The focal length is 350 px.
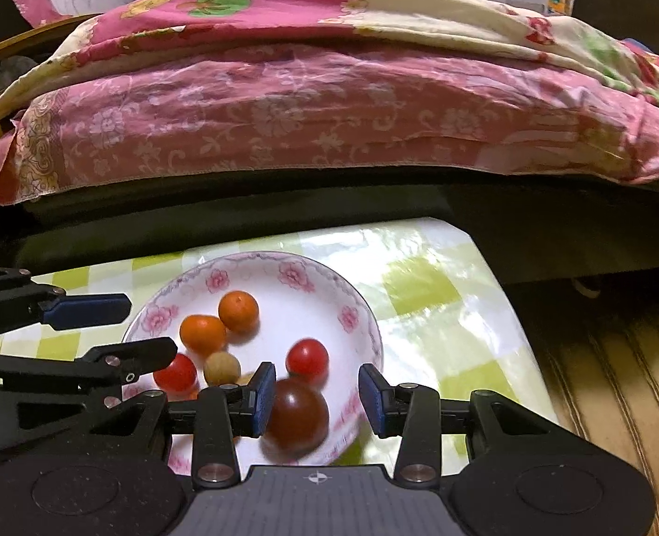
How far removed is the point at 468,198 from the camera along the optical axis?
0.324 metres

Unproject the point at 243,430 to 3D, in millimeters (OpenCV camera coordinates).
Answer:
(-26, 49, 94)

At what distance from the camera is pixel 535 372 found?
216 millimetres

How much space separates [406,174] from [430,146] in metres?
0.036

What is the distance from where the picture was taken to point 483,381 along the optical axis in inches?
8.57

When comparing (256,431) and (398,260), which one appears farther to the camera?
(398,260)

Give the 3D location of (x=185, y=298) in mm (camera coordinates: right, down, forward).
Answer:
(-116, 24, 262)

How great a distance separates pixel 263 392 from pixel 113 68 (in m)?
0.351

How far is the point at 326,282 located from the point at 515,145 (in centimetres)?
23.3

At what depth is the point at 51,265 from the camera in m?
0.318

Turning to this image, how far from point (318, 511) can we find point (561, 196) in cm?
41.0

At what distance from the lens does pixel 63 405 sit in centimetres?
8.7

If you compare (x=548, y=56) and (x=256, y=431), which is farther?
(x=548, y=56)

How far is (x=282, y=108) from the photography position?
10.63 inches

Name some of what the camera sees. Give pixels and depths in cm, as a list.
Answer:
- pink floral quilt (317, 98): 26.8 cm
- white flowered plate (270, 261): 27.3 cm
- blurred dark red fruit (298, 416): 17.0 cm

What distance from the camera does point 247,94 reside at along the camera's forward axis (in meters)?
0.264

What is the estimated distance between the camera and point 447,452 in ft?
0.607

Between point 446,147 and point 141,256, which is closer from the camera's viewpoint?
point 446,147
